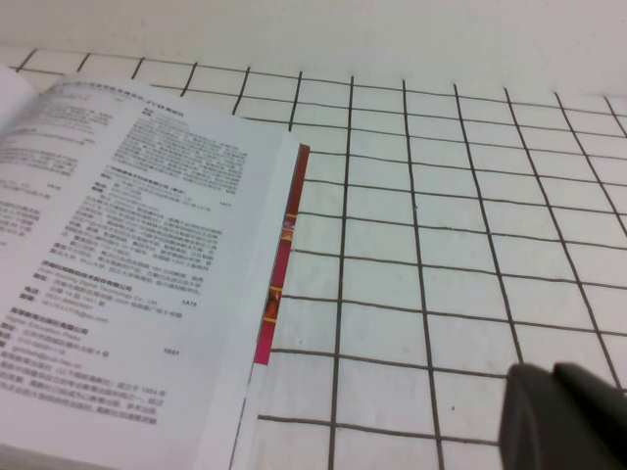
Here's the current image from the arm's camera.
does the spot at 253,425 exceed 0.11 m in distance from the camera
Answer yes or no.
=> Yes.
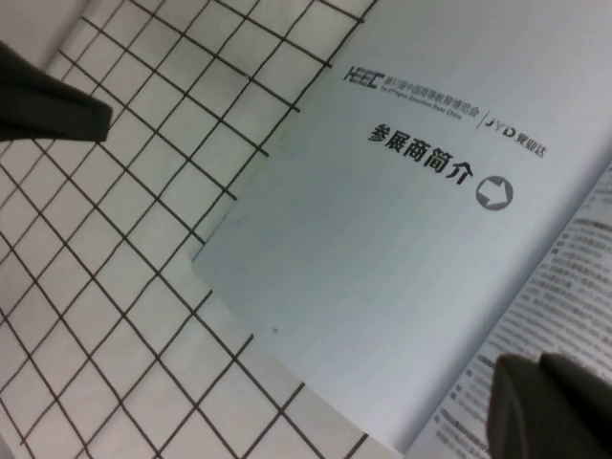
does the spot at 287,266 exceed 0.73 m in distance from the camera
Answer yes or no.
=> No.
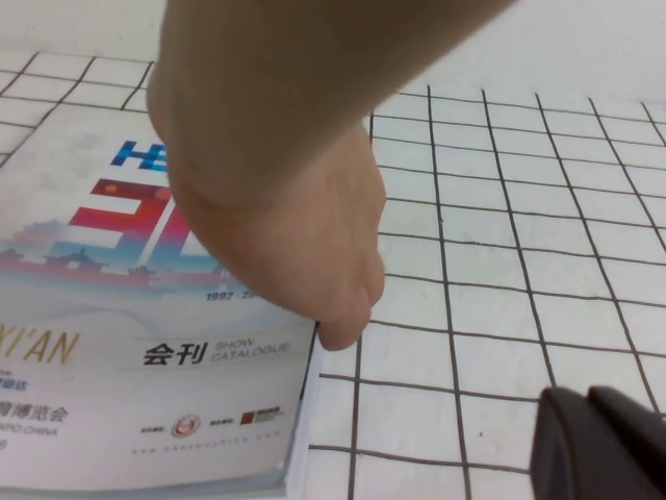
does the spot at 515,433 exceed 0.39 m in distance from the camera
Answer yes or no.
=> No.
